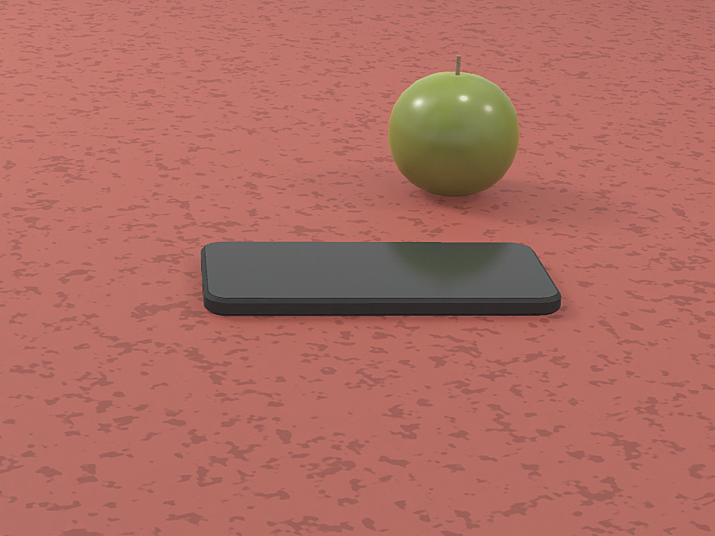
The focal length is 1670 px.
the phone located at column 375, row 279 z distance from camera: 0.741 m
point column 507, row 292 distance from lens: 0.734 m
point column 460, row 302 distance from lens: 0.724 m
